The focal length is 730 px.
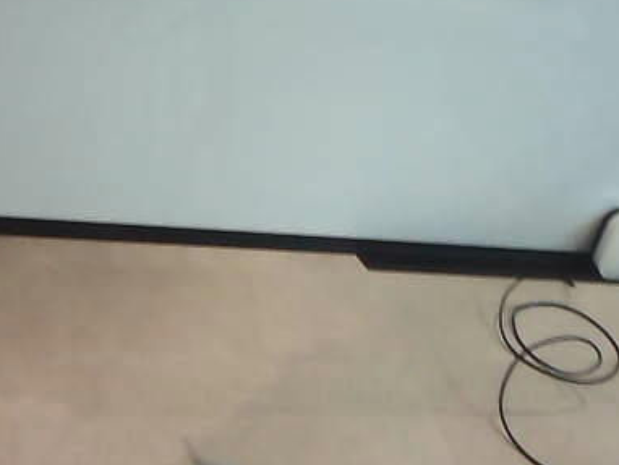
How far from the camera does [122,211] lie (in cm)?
54.0

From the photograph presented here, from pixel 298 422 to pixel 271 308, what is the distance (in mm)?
321

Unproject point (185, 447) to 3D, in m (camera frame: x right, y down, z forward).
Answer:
(-0.206, 0.358, 1.240)

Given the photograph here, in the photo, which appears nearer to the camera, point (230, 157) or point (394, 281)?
point (230, 157)

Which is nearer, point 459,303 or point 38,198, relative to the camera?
point 38,198

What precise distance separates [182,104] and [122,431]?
887 millimetres

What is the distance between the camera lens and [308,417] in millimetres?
1342

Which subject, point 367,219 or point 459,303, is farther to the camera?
point 459,303

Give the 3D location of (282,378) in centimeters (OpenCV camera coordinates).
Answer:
(-5.1, 27.9, 141.8)

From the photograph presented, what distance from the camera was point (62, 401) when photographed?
1.281 metres

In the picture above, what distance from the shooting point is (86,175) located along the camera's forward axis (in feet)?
1.703

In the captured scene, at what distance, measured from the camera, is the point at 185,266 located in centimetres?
166.8

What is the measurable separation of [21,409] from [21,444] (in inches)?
3.03

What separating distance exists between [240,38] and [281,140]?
0.081 m

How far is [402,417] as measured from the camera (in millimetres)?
1380

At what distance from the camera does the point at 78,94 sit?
0.485 m

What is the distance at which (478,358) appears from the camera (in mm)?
1558

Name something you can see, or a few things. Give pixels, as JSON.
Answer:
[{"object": "black cable", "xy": [556, 357]}]
